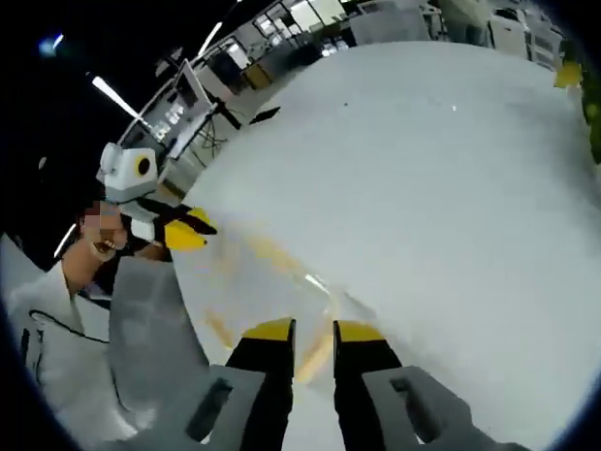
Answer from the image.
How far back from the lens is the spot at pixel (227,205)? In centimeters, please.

Depth: 46.9cm.

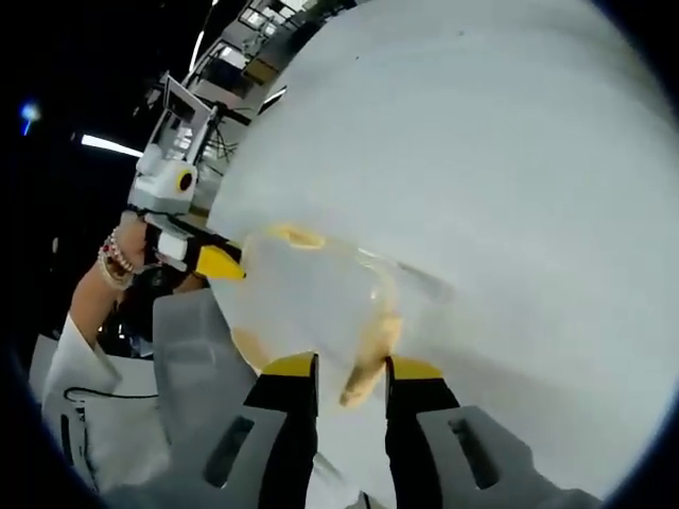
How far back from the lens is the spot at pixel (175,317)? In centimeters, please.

Depth: 38.3cm.

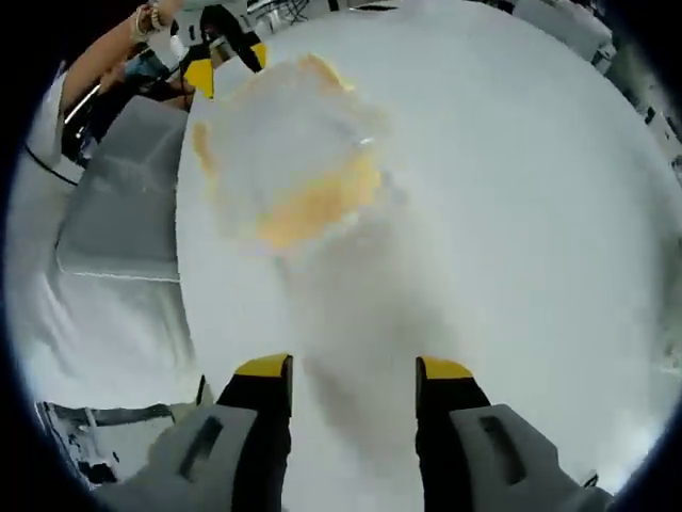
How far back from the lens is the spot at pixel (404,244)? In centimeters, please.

Depth: 15.4cm.

